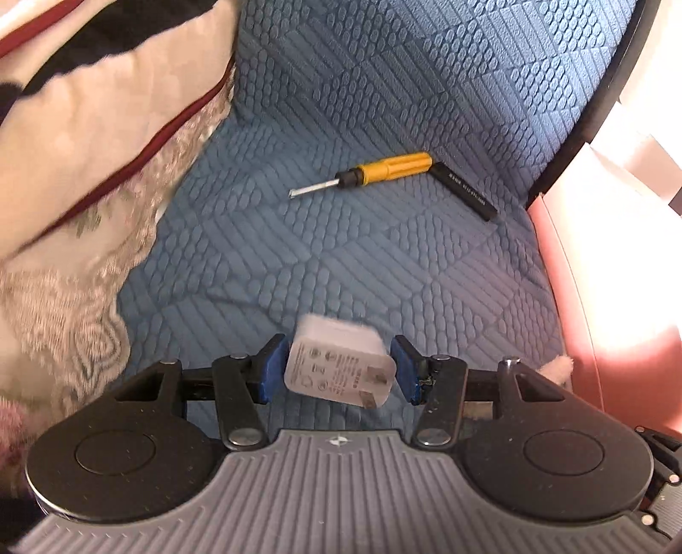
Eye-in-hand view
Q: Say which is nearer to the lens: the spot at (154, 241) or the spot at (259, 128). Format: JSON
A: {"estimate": "spot at (154, 241)"}
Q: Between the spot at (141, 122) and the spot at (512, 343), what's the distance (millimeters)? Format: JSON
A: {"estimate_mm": 324}
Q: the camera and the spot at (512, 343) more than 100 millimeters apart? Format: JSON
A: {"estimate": true}
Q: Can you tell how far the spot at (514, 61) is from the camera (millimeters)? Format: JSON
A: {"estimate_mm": 227}
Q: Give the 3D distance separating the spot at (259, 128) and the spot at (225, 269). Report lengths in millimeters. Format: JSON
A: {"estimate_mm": 169}
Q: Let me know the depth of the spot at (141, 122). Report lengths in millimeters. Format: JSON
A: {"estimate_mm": 161}
